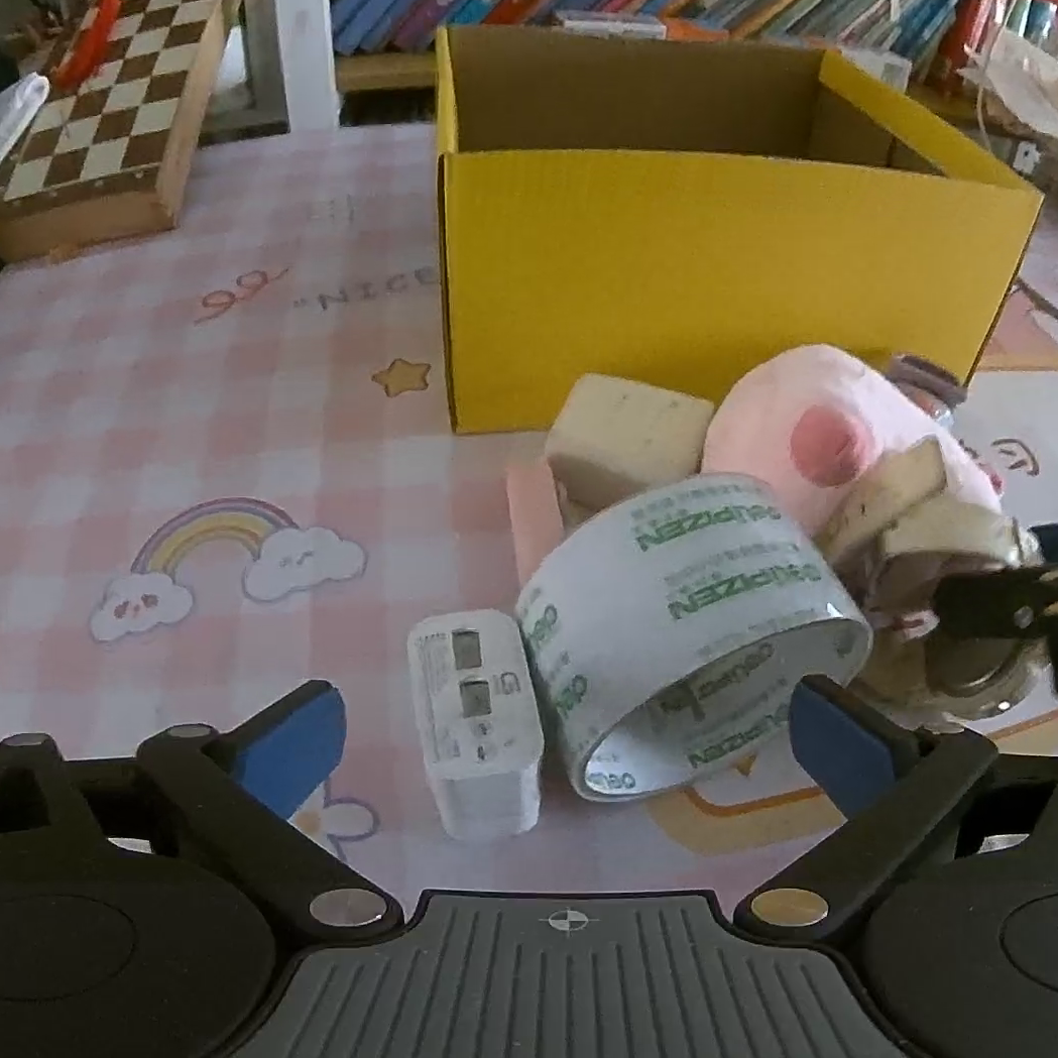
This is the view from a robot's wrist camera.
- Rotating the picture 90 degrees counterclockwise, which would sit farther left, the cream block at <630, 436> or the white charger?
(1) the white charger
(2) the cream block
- (2) the cream block
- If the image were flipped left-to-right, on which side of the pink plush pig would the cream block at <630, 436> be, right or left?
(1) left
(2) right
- (2) right
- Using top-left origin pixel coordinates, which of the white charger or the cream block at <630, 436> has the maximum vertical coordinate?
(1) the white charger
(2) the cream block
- (1) the white charger
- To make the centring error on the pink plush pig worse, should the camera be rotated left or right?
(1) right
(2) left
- (2) left
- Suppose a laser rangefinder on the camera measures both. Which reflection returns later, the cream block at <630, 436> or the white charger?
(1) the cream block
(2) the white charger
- (1) the cream block
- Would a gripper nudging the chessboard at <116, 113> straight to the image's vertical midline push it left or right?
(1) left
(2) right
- (2) right
